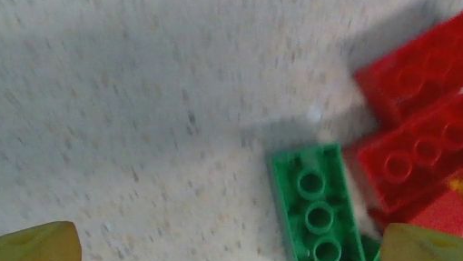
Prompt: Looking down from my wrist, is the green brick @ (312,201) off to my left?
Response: Nope

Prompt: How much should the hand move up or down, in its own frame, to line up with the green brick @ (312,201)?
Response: 4.0 cm down

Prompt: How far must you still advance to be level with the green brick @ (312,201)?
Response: 6.2 cm

